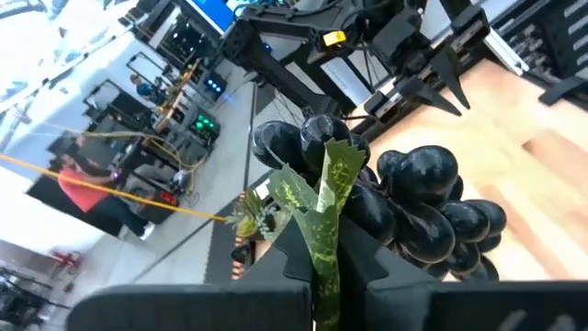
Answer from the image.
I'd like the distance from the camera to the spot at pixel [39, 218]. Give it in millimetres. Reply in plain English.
In this image, the depth of the spot at pixel [39, 218] is roughly 4390 mm.
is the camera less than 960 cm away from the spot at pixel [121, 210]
Yep.
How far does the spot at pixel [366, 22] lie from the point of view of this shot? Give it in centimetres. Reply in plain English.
From the viewpoint of this photo, the spot at pixel [366, 22] is 40.8 cm away.
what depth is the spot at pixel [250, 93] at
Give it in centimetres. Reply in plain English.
From the lens, the spot at pixel [250, 93] is about 527.8 cm away.
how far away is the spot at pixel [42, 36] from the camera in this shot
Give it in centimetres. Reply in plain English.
In this image, the depth of the spot at pixel [42, 36] is roughly 389.4 cm.
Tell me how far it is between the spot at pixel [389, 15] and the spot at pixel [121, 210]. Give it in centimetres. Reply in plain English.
The actual distance between the spot at pixel [389, 15] and the spot at pixel [121, 210] is close to 478.9 cm.
